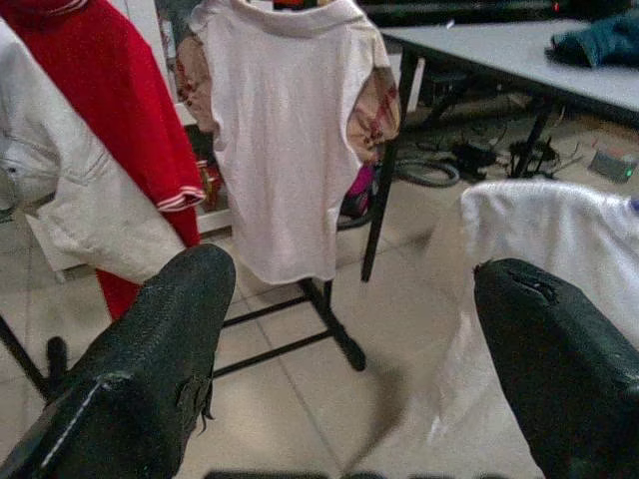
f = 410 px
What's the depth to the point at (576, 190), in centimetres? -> Roughly 28.3 cm.
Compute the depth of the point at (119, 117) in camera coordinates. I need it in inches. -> Roughly 18.9 in.
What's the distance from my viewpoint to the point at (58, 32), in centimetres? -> Roughly 46.4 cm.
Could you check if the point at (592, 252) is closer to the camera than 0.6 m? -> Yes.
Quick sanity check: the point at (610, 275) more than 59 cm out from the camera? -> No.
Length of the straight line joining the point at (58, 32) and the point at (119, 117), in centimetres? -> Roughly 11.3 cm.
